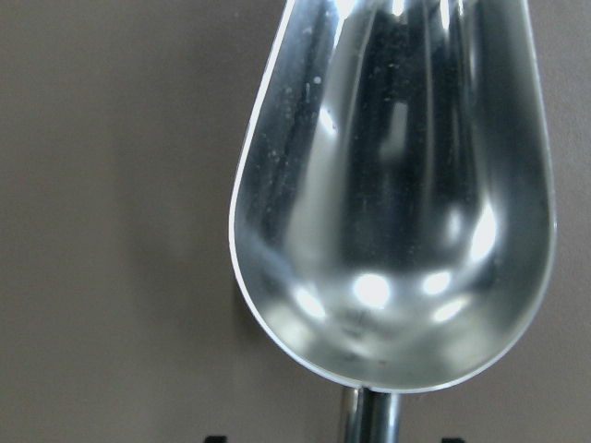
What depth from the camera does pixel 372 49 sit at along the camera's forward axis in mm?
149

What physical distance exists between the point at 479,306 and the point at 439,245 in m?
0.027

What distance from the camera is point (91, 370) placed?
0.587 feet

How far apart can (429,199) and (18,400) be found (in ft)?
0.617

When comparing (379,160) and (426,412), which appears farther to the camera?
(426,412)

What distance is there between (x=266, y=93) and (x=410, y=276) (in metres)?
0.083

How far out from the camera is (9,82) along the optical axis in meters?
0.166

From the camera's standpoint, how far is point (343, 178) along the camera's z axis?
0.493ft

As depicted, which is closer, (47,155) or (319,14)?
(319,14)

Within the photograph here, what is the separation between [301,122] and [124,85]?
0.073 metres

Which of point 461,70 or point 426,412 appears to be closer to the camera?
point 461,70

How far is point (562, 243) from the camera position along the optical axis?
0.171 m

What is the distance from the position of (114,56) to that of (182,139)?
0.040 metres

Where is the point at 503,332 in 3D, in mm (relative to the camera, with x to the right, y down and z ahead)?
(77, 42, 159)

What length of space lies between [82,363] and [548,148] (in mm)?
208

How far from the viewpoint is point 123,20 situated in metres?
0.163

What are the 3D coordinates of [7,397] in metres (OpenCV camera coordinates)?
(-0.123, 0.076, 0.181)

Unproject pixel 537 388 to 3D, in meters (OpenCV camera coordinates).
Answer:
(0.101, 0.070, 0.178)

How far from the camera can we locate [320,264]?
0.492 ft

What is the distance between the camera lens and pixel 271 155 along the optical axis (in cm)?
15.1

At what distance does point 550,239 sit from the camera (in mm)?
165
